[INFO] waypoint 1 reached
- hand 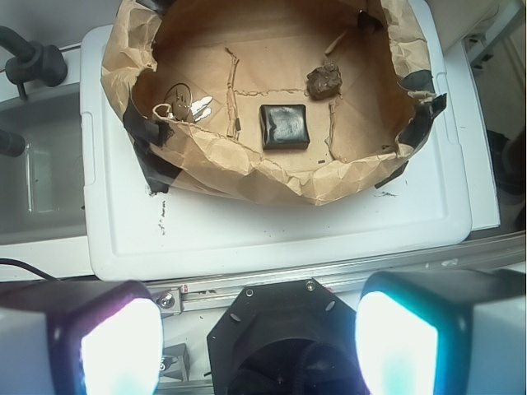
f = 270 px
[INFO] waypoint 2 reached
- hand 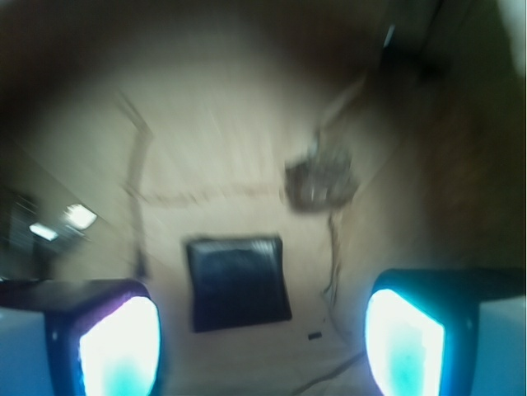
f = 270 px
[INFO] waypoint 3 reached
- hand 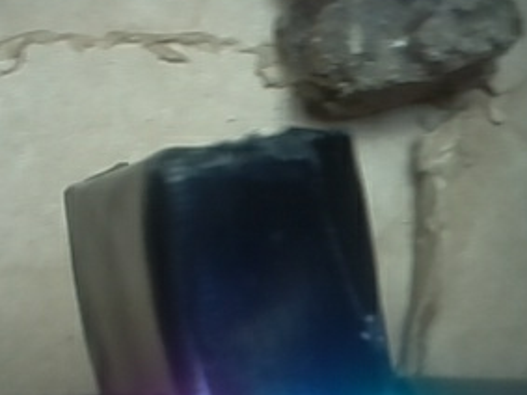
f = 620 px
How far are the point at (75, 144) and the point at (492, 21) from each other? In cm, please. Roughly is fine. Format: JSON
{"answer_cm": 7}

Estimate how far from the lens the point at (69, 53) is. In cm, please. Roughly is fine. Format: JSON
{"answer_cm": 10}

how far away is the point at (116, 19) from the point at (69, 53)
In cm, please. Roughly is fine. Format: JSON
{"answer_cm": 1}

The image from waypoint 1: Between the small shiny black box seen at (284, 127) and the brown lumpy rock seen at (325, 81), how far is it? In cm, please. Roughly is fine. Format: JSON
{"answer_cm": 6}

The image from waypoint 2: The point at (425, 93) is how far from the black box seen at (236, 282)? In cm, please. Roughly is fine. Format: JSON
{"answer_cm": 14}

